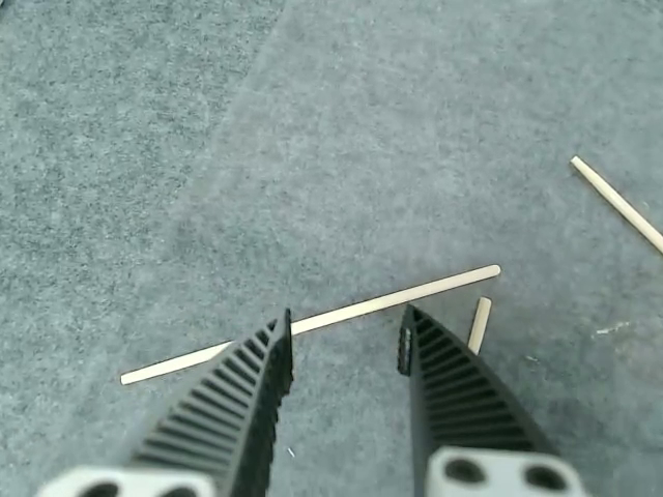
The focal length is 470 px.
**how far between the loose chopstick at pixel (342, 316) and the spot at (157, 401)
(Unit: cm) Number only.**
9.8

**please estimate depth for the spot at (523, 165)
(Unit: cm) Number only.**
25.9

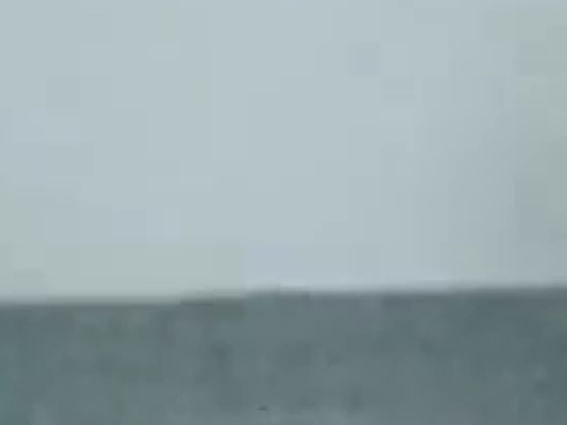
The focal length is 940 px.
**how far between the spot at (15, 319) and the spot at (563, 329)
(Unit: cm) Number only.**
32.2

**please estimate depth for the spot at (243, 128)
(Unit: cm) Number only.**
49.7

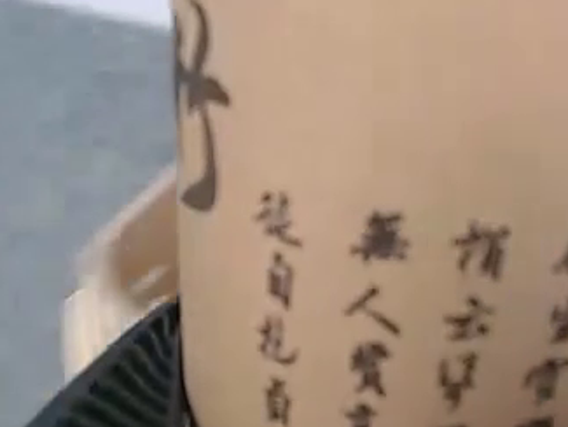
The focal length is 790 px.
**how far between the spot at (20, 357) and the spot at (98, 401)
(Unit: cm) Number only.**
26.5

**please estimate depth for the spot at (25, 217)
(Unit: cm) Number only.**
38.2

